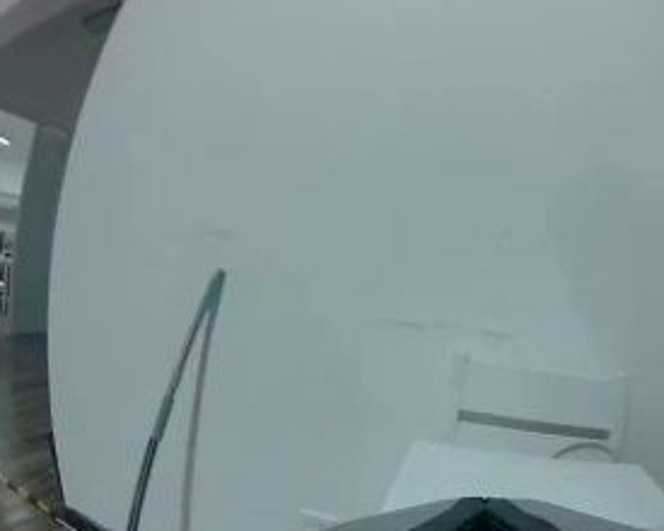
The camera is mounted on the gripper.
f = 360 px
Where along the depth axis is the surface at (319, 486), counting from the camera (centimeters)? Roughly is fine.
74 centimeters.
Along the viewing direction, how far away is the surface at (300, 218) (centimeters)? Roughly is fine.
81 centimeters.
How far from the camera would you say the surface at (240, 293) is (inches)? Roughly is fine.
33 inches.
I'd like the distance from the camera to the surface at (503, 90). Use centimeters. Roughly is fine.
67 centimeters.
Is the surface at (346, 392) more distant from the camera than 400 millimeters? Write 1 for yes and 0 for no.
1
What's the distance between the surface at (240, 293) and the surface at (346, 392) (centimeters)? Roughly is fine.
32 centimeters.
